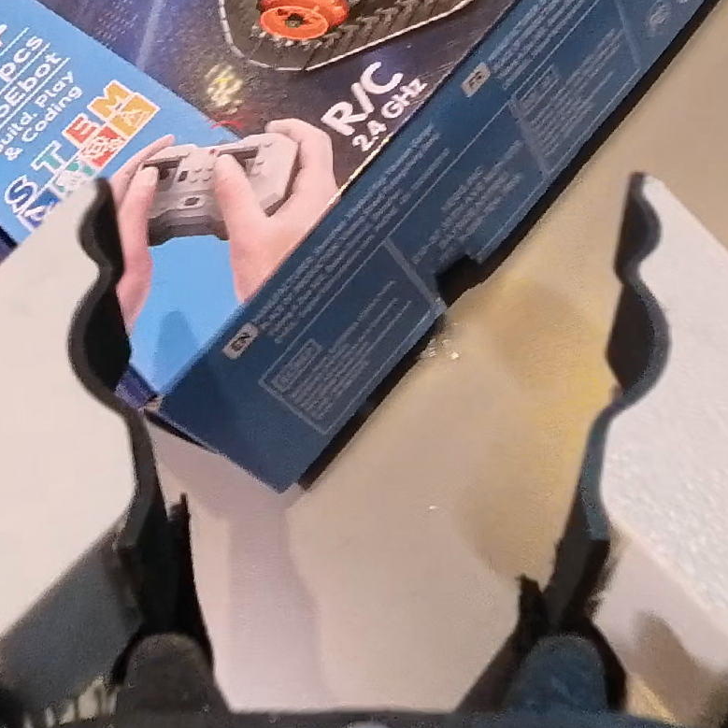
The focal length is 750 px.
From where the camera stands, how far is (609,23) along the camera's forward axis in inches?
7.88

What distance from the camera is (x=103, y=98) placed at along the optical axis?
0.691ft

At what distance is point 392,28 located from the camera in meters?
0.186

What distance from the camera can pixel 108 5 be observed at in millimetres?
226

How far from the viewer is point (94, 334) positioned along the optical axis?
3.84 inches

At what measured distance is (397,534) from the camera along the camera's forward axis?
20.8 centimetres

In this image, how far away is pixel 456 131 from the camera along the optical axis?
186mm
